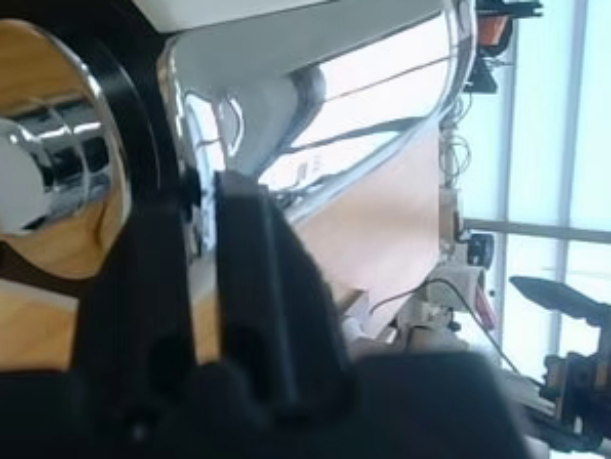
Prompt: What's the range from the camera to pixel (158, 42)?
Options: 0.128 m | 0.067 m | 0.034 m | 0.247 m
Response: 0.128 m

Prompt: Could you work out the distance between pixel (158, 42) and pixel (527, 177)?
Options: 0.843 m | 0.497 m | 1.430 m | 2.426 m
Response: 2.426 m

Prompt: how far away is pixel (165, 111) from pixel (13, 9)
Options: 0.080 m | 0.048 m | 0.029 m
Response: 0.048 m

Prompt: Now find how far pixel (603, 19) is from pixel (3, 1).
Options: 2.356 m | 1.429 m
Response: 2.356 m

Prompt: Report the depth value at pixel (13, 9).
Options: 0.138 m | 0.065 m
Response: 0.138 m

Prompt: i need the depth for pixel (3, 1)
Options: 0.068 m | 0.033 m | 0.282 m | 0.138 m
Response: 0.138 m

